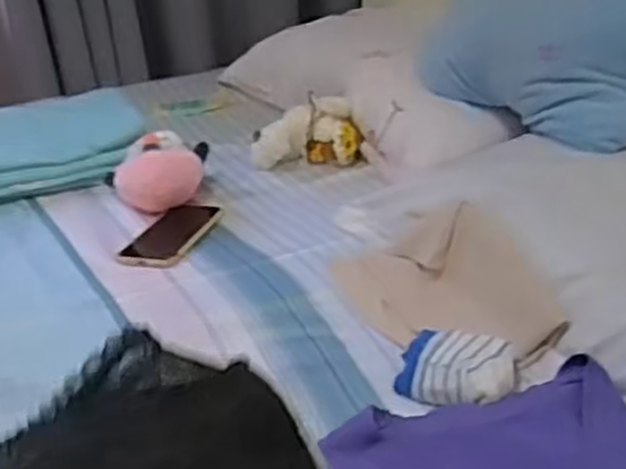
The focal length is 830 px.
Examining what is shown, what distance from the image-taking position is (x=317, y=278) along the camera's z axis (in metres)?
0.919

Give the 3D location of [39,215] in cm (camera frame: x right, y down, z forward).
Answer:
(-35.5, -2.1, 110.5)

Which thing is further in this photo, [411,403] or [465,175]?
[465,175]

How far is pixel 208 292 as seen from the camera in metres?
0.907

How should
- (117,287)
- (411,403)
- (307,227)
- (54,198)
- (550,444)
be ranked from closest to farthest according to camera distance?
(550,444), (411,403), (117,287), (307,227), (54,198)

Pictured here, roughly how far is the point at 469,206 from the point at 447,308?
0.352 feet

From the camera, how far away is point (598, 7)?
89.2cm

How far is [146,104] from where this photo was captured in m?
1.429

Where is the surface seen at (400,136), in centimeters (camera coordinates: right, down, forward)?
(11.6, -12.6, 108.9)

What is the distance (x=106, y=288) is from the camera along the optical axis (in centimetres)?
92.6

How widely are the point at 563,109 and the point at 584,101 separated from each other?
0.094 ft

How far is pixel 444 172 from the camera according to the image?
1.030 meters

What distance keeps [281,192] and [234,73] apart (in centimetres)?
44.2

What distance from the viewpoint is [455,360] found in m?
0.711

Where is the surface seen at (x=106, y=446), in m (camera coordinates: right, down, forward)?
(-0.063, 0.065, 0.253)

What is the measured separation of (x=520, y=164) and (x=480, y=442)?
45.5 centimetres

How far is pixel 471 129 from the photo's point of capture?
42.13 inches

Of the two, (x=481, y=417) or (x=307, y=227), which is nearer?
(x=481, y=417)

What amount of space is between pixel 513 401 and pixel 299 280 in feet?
1.103

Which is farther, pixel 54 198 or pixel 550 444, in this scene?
pixel 54 198

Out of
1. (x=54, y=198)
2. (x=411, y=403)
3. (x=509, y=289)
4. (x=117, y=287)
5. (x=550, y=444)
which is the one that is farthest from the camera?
(x=54, y=198)

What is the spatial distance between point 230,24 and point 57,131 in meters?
0.594

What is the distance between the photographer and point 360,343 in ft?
2.644
